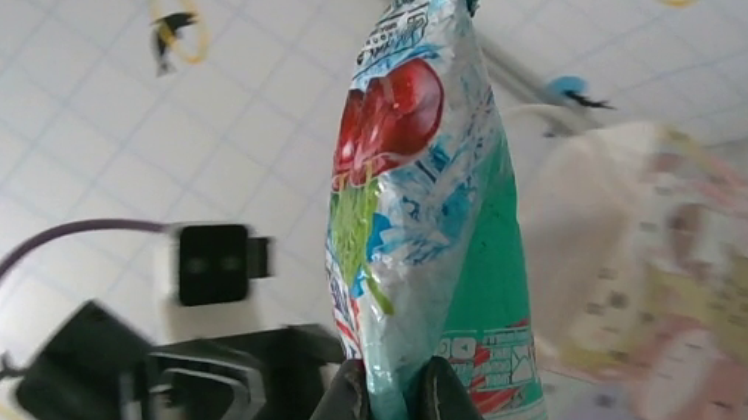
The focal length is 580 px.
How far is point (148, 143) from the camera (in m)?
0.770
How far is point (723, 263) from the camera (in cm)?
28.2
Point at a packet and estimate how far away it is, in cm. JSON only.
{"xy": [425, 261], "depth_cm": 8.9}
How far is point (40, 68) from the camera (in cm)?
74.8
